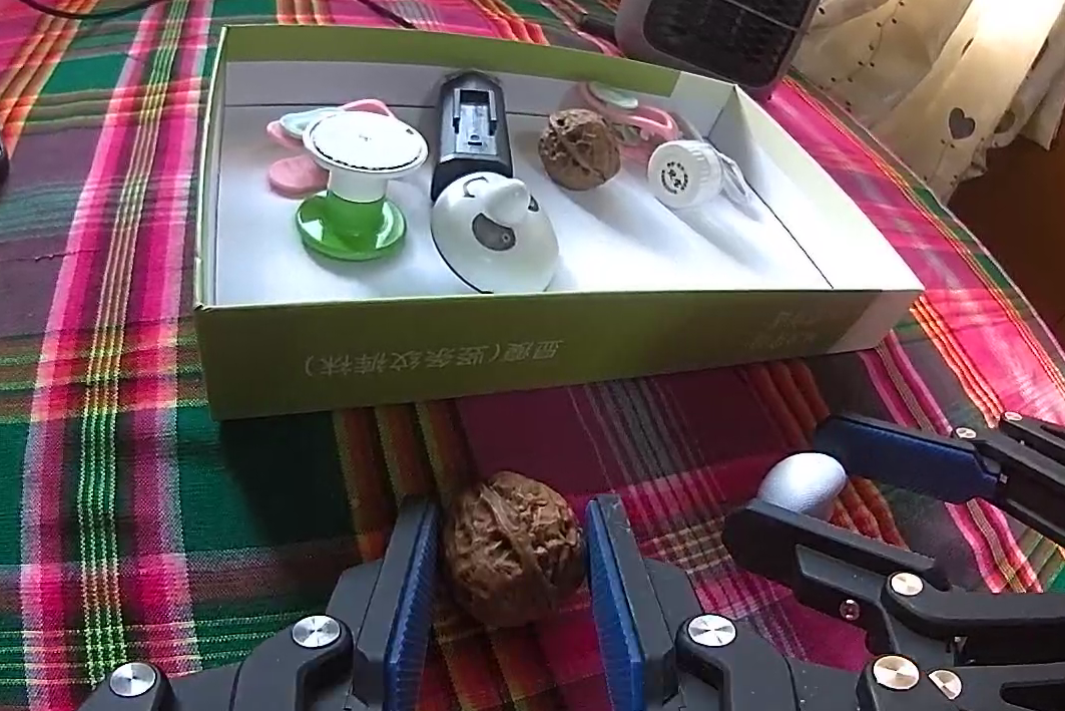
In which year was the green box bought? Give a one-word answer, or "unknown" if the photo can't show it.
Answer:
Unknown
In this picture, how far from the camera is the white-and-green spool @ column 361, row 178 in inches?
Answer:
5.8 inches
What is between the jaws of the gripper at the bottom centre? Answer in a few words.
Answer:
A brown, wrinkled walnut
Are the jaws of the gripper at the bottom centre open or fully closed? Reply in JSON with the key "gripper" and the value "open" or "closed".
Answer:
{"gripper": "open"}
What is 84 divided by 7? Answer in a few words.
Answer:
It is twelve
In the real world, how wide is the walnut @ column 511, row 546 in inches?
Answer:
1.0 inches
